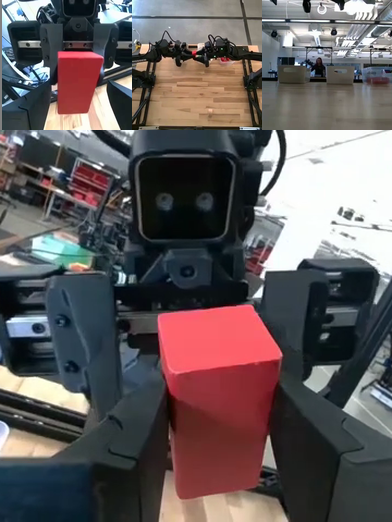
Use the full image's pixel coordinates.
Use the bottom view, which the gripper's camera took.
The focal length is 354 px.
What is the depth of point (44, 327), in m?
0.165
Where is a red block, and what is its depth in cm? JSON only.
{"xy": [216, 397], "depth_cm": 9.5}
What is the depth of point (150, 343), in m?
0.182
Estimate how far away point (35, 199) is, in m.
5.437
